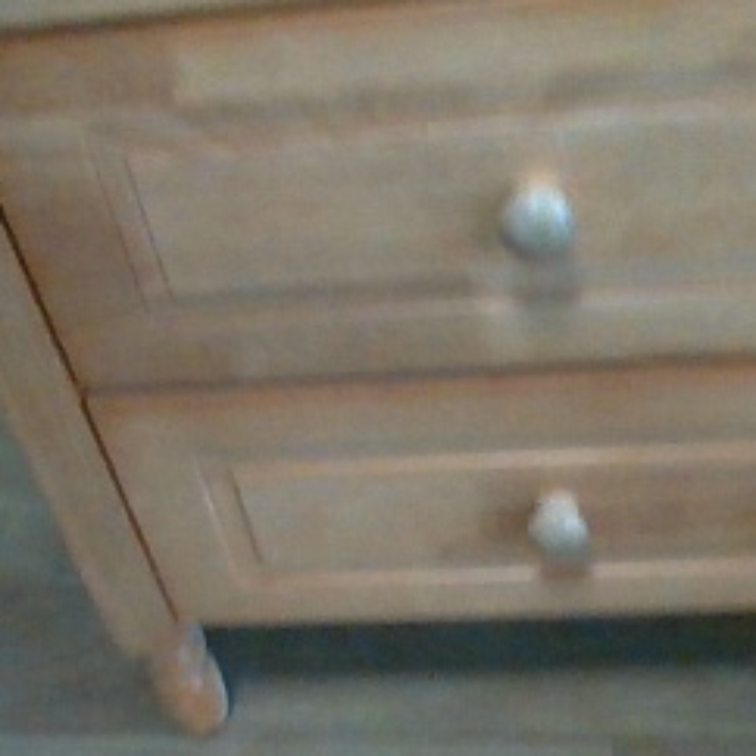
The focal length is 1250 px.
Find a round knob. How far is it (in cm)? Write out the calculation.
Position in the image: (535, 223)
Edges: (537, 176), (537, 257)
Apparent size = 257 - 176 = 81 px
Physical size ≈ 2.7 cm
Distance from the camera = focal length * physical size / apparent size = 1250 * 2.7 / 81 = 41.7 cm
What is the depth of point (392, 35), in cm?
37.7
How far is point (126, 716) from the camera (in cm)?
71.5
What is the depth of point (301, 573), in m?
0.58
